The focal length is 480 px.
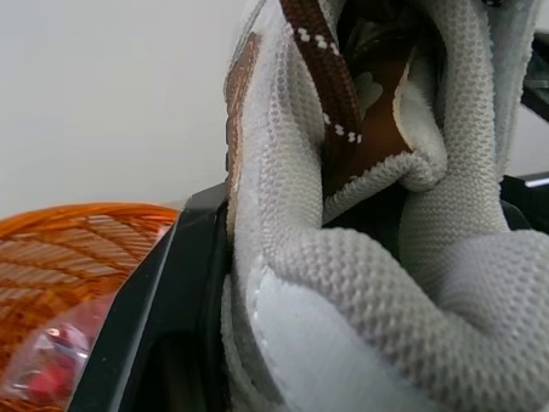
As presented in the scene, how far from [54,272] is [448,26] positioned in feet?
1.54

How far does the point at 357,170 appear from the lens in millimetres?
67

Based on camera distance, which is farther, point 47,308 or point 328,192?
point 47,308

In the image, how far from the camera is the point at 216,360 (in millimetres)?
64

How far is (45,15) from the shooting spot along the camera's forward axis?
42.0 cm

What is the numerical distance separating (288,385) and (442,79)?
0.159 ft

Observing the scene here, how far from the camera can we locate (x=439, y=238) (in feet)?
0.22

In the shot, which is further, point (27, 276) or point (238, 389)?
point (27, 276)

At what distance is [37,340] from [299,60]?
0.35 meters

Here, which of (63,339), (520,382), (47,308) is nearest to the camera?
(520,382)

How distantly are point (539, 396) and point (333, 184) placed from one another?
0.120 ft

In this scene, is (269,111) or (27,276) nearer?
(269,111)

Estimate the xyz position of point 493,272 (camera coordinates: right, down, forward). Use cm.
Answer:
(2.8, 0.8, 6.0)

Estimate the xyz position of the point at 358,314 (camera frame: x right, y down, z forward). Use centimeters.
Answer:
(1.0, 1.2, 5.6)

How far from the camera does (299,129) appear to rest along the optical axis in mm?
65

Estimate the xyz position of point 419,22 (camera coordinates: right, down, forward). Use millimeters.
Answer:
(23, -29, 72)

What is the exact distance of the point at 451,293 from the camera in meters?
0.06

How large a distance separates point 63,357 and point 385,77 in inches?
12.81

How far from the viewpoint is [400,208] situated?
7.3cm

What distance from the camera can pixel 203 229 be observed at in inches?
2.80

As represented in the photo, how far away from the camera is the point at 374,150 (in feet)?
0.22

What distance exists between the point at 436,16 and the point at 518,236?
3.4 cm

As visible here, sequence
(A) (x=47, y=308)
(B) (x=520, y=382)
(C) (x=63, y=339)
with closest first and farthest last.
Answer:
(B) (x=520, y=382), (C) (x=63, y=339), (A) (x=47, y=308)
